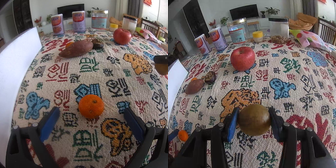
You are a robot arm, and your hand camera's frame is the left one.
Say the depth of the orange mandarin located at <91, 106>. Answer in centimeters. Looks like 9cm.
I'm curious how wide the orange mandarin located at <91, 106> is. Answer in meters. Approximately 0.03m.
